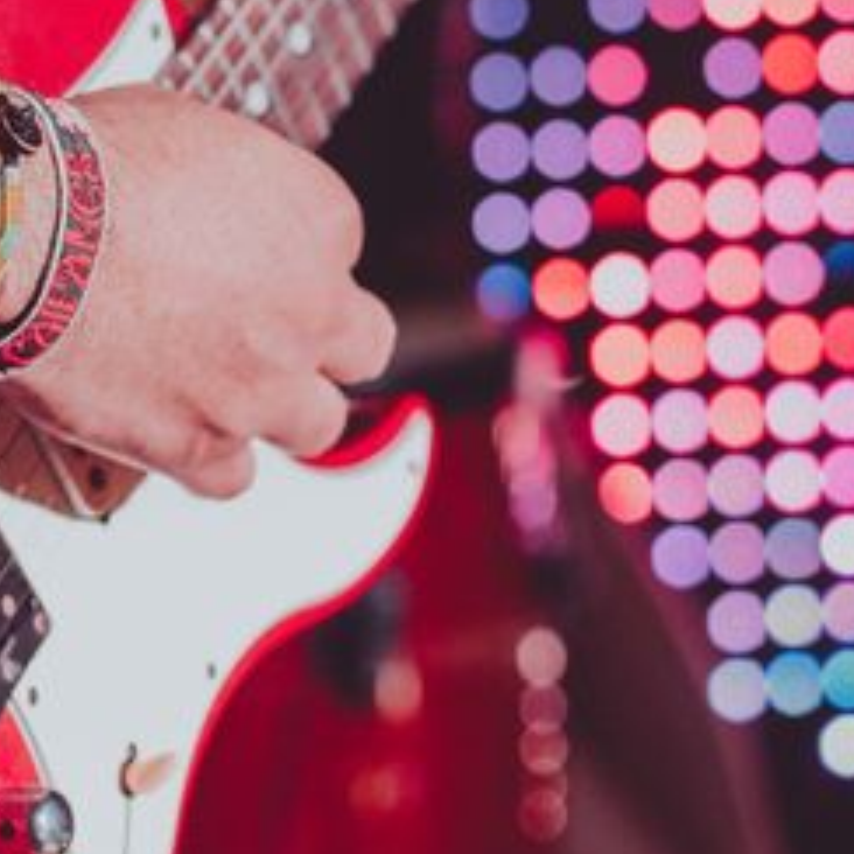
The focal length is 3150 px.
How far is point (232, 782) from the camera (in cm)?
119.1
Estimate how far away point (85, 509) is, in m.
0.812
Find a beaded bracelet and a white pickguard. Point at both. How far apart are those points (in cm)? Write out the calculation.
Beaded bracelet: at (57, 253), depth ~ 71.8 cm
White pickguard: at (173, 631), depth ~ 84.4 cm
Difference in the image plane ~ 9.8 cm
Depth difference = 84.4 - 71.8 = 12.6 cm
Straight-line distance = sqrt(difference in the image plane**2 + depth difference**2) = sqrt(9.8**2 + 12.6**2) = 16.0 cm
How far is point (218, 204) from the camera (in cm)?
77.1
